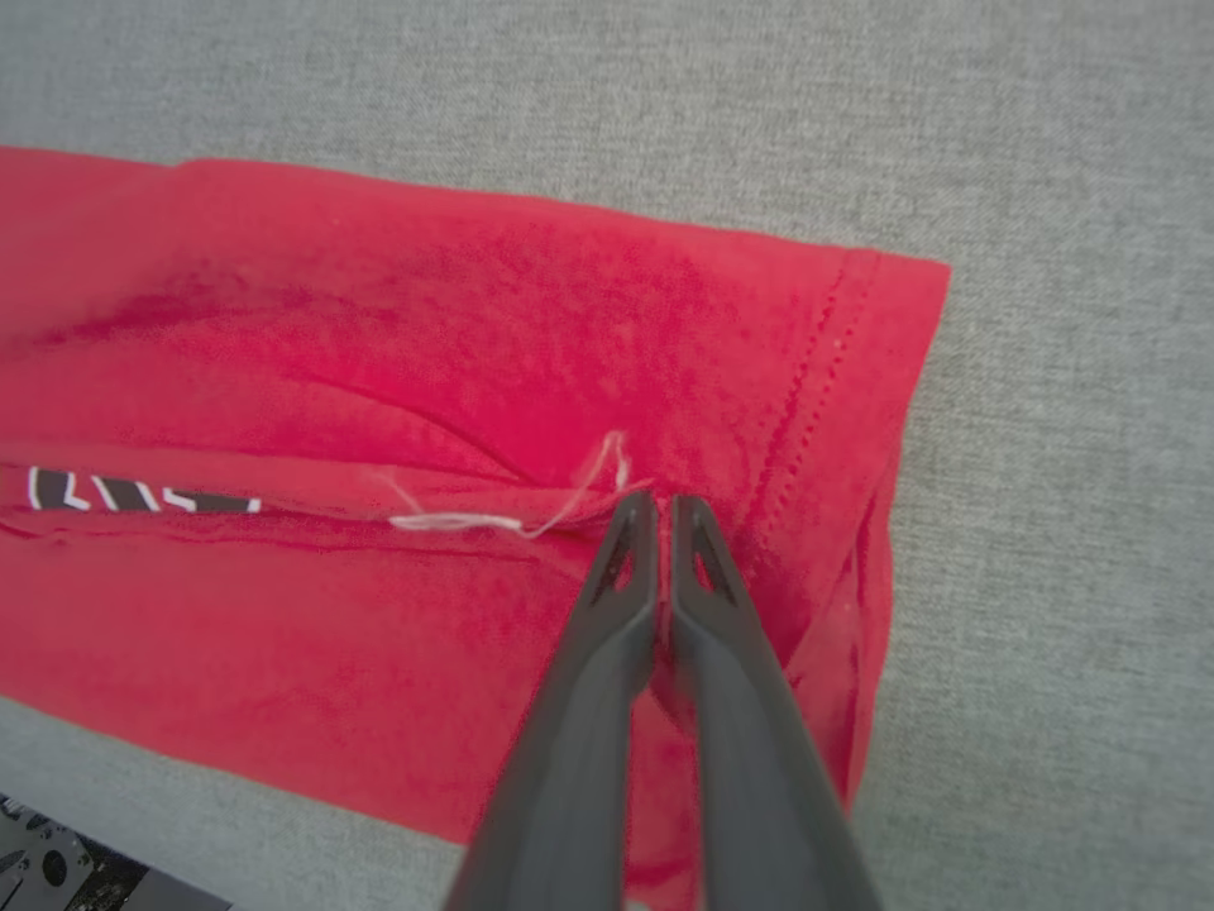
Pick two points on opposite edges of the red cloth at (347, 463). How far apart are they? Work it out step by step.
True span ≈ 14.1 cm
Endpoints: (296, 791), (391, 184)
Span in pixels = sqrt((391 - 296)^2 + (791 - 184)^2) = 614 px
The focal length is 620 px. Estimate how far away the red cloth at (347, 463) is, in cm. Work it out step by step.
Distance = focal length * true span / span in pixels = 620 * 14.1 / 614 = 14.2 cm
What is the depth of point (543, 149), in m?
0.14
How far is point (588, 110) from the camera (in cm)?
13.8
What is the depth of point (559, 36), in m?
0.14
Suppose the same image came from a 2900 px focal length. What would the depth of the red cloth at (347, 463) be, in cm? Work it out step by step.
Distance = focal length * true span / span in pixels = 2900 * 14.1 / 614 = 66.6 cm
